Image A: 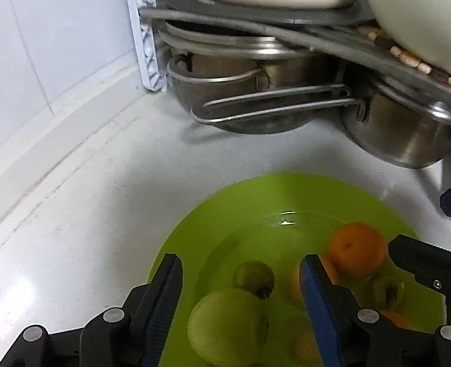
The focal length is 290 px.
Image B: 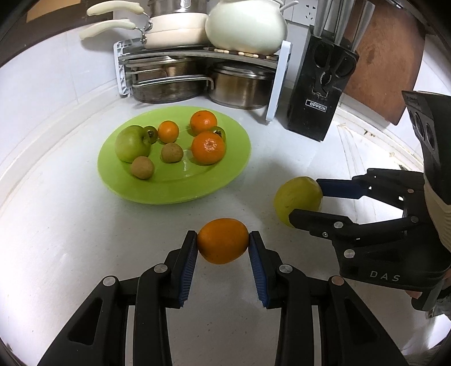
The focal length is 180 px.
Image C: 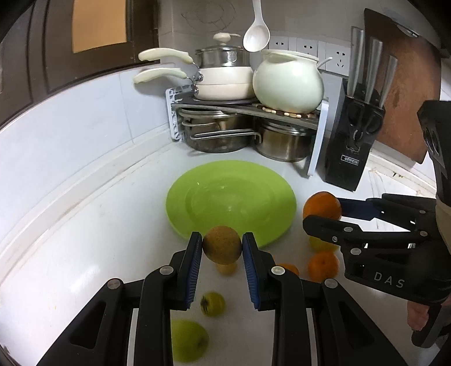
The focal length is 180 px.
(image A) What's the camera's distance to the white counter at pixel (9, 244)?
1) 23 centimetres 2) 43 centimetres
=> 1
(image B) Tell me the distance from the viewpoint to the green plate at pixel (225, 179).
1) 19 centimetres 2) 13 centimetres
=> 1
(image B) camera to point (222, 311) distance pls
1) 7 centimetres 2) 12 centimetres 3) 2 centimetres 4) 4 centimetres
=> 2
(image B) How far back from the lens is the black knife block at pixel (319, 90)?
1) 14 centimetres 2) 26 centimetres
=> 2
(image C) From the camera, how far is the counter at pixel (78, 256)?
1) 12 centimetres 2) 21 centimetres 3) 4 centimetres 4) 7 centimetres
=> 2
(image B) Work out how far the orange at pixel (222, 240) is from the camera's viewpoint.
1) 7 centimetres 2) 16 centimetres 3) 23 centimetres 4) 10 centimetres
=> 4
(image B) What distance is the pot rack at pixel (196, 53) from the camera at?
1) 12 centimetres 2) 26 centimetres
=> 2
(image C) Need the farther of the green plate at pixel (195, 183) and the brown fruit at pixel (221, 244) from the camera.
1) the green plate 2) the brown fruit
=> 1
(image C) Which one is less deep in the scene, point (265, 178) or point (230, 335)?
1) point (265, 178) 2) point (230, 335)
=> 2
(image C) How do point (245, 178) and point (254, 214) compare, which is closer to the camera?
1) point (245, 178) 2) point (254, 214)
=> 2
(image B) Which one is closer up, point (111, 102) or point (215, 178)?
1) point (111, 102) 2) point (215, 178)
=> 2
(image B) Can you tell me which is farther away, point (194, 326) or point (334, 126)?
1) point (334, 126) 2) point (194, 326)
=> 1
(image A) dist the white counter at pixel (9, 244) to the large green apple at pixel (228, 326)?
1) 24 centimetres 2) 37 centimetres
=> 1
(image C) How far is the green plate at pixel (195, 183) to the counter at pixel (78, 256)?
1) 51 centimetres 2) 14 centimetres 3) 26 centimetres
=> 3
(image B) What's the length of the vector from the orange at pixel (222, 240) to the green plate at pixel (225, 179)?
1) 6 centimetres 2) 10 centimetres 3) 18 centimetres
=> 2
